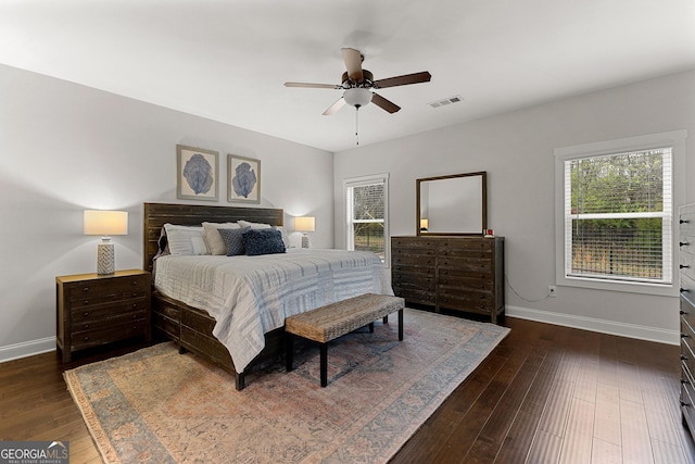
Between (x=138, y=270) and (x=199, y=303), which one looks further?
(x=138, y=270)

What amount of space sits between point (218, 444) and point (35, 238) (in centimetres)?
288

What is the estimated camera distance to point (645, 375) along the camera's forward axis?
2.44 m

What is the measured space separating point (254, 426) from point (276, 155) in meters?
4.18

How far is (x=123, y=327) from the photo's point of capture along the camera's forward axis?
305 centimetres

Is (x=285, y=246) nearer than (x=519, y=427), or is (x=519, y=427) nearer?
(x=519, y=427)

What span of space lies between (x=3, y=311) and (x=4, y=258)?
1.60ft

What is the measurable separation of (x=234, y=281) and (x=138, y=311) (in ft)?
5.16

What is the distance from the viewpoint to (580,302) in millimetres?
3588

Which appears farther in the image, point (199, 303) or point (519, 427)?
point (199, 303)

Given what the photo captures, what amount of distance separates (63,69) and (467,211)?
15.9ft

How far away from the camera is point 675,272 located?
10.1 feet

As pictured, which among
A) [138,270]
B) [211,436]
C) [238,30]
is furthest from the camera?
[138,270]

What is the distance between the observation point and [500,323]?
3.80 meters

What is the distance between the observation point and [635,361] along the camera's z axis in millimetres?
2695

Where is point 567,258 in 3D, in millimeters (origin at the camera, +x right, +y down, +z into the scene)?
(2658, 315, 3709)

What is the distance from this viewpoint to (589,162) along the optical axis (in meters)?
3.56

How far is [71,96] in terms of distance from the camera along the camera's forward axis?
3.17 m

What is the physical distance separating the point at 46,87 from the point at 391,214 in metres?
4.56

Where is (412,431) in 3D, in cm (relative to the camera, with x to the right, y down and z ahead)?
(38, 116, 179)

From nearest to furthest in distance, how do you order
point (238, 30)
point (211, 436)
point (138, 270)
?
1. point (211, 436)
2. point (238, 30)
3. point (138, 270)

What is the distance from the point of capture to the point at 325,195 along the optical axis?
19.9 feet

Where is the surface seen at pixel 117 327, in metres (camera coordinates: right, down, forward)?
(-2.26, 0.94, 3.02)
